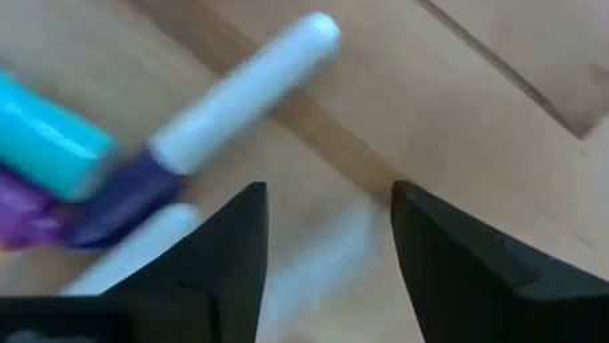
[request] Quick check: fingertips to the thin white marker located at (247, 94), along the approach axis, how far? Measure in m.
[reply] 0.005 m
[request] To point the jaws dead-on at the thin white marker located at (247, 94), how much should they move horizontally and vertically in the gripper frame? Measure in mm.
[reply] left by 23 mm, then up by 28 mm
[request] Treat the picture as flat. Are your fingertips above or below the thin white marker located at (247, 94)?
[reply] below
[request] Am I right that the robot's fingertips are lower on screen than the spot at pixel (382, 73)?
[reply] yes
